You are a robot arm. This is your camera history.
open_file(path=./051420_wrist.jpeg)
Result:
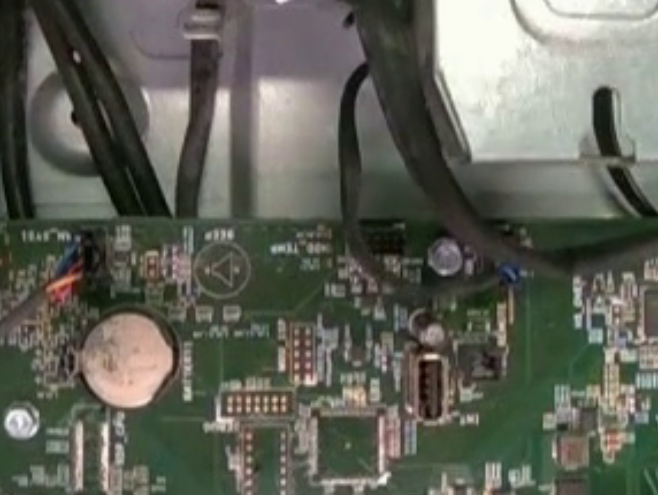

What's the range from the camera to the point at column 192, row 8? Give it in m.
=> 0.216 meters
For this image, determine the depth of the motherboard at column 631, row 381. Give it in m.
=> 0.215 meters
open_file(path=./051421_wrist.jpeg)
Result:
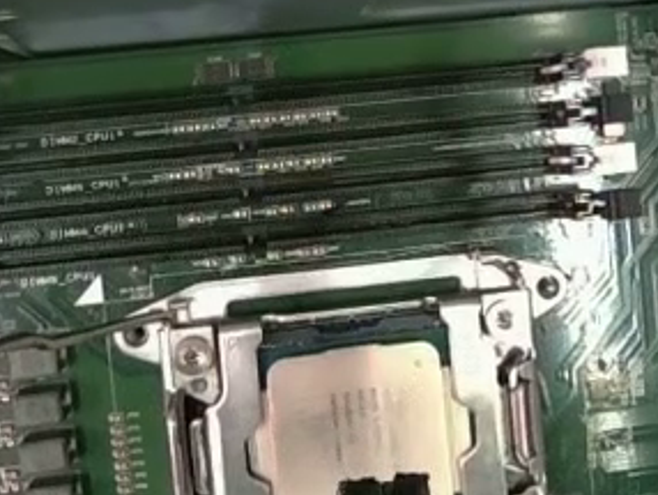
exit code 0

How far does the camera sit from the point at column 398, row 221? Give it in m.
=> 0.209 meters
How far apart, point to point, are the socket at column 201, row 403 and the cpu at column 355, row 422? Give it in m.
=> 0.035 meters
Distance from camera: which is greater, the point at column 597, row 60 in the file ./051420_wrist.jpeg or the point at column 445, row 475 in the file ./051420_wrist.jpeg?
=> the point at column 445, row 475 in the file ./051420_wrist.jpeg
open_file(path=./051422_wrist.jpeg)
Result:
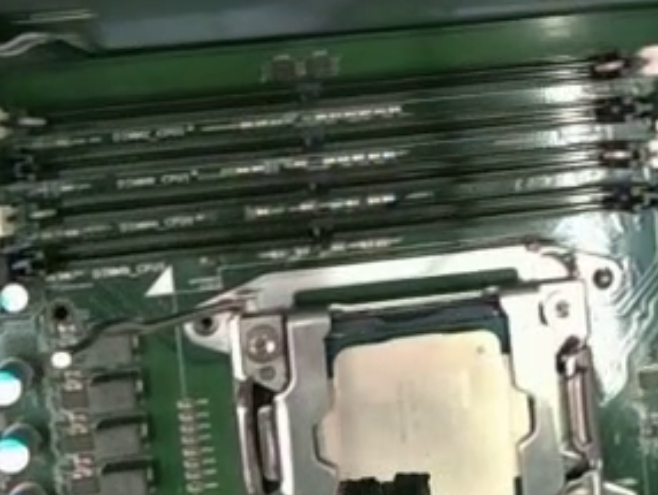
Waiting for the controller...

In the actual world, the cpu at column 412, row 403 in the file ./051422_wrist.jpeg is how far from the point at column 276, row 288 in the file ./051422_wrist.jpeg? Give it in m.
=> 0.041 meters
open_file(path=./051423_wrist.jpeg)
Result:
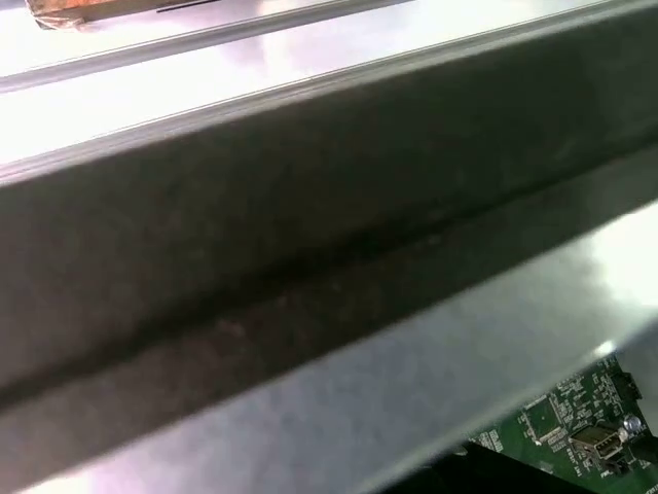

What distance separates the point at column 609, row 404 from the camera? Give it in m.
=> 0.192 meters
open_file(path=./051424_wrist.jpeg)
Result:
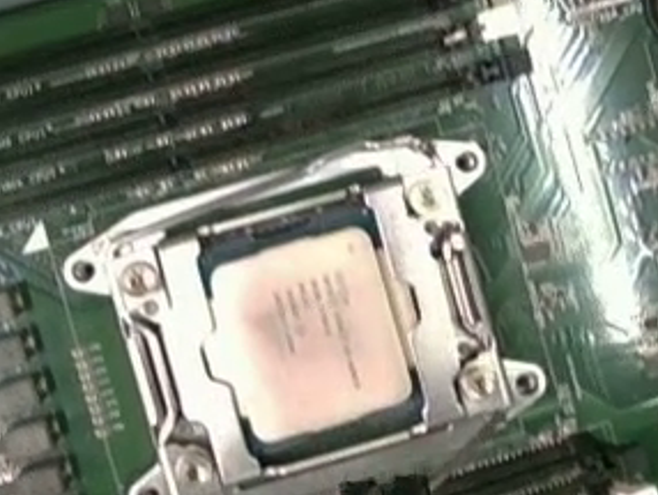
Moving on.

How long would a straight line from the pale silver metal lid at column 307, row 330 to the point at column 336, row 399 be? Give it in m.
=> 0.018 meters
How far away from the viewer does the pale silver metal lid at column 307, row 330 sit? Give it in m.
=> 0.214 meters
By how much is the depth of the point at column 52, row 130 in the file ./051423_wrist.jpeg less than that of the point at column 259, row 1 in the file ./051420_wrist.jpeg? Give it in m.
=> 0.037 meters
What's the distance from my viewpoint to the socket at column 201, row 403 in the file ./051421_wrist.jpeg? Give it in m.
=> 0.208 meters
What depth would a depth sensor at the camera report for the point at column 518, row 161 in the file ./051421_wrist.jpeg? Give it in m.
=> 0.208 meters
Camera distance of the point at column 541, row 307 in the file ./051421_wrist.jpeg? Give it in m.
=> 0.215 meters
